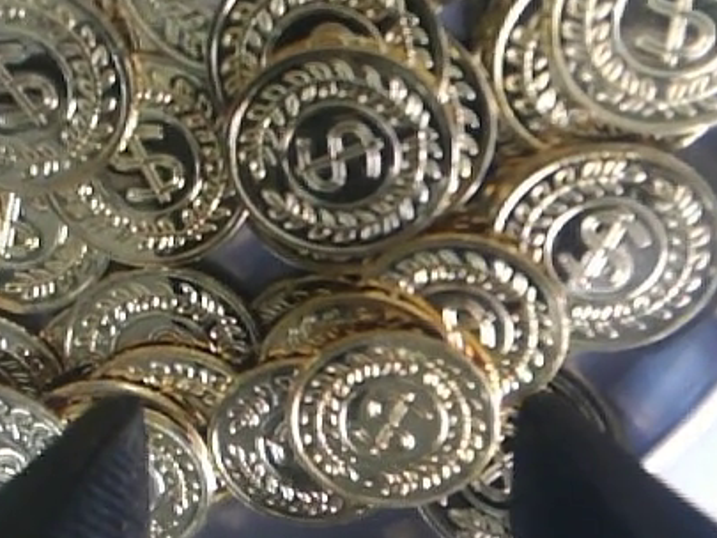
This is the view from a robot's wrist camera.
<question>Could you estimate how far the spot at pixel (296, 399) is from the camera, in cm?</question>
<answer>13.5</answer>
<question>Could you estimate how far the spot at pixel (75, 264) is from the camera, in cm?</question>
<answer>13.4</answer>
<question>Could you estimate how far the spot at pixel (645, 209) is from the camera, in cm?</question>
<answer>12.1</answer>
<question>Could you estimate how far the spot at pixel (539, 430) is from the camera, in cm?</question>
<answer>10.8</answer>
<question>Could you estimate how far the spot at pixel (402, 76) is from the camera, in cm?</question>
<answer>11.5</answer>
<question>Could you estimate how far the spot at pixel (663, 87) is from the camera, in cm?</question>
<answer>11.4</answer>
